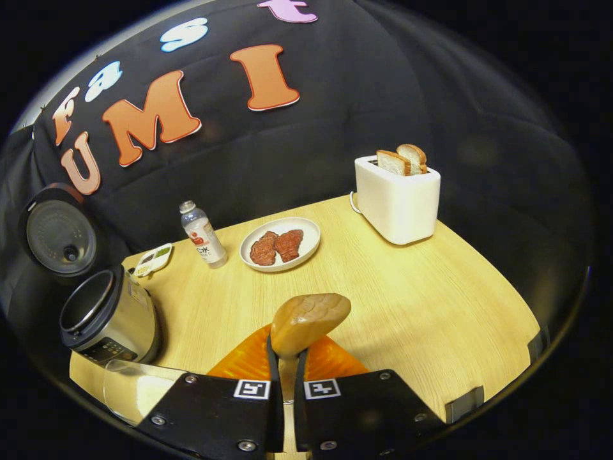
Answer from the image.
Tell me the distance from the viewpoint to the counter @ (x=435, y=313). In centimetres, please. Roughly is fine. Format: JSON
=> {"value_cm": 23}
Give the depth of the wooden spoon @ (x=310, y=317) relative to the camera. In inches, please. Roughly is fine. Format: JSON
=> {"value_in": 4}
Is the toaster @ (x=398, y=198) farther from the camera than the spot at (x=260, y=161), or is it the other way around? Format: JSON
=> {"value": "spot at (x=260, y=161)"}
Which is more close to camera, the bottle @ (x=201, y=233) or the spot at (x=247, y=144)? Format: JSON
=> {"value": "bottle @ (x=201, y=233)"}
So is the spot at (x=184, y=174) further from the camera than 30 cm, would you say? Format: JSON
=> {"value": true}
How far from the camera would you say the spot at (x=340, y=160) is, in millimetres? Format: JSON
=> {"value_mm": 641}
